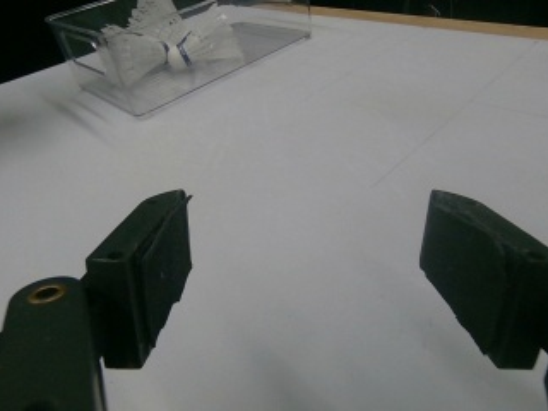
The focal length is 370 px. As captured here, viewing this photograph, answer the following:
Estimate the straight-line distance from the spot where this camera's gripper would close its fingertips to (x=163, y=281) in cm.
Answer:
4.6

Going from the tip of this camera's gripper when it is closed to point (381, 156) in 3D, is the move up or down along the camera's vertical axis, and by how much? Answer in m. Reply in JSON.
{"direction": "up", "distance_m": 0.040}

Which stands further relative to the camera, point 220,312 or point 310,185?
point 310,185

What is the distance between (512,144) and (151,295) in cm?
25.4

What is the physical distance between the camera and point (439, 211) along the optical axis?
0.294 ft

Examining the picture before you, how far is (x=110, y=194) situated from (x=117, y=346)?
212 mm

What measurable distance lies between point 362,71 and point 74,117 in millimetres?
288

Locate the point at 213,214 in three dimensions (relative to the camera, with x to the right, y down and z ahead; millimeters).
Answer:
(-38, 6, 231)

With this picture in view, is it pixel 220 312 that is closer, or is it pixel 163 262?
pixel 163 262

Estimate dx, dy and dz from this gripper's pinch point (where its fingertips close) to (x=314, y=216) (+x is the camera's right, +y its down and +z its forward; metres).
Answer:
(0.014, 0.000, 0.105)

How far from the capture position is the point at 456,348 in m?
0.149

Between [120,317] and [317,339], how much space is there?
10.7 centimetres

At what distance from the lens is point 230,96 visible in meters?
0.357

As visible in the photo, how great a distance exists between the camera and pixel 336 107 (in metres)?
0.313

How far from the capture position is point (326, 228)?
0.686ft

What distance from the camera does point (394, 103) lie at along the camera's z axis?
30.5 cm

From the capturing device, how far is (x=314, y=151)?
268 millimetres

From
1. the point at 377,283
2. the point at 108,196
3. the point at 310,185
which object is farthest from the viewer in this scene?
the point at 108,196

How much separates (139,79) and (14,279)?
198 mm

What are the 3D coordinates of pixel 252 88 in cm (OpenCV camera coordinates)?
(-2.1, -11.5, 36.4)

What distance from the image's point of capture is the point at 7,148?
0.341m

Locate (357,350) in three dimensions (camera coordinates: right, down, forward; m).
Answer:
(0.034, 0.060, 0.154)

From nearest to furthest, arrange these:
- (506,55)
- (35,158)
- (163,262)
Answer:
(163,262), (35,158), (506,55)

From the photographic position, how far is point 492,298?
72 millimetres

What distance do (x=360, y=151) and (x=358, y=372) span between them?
6.15 inches

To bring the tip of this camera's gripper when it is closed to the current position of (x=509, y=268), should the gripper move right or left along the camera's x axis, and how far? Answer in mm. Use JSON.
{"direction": "right", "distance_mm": 34}

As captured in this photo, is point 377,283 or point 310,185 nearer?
point 377,283
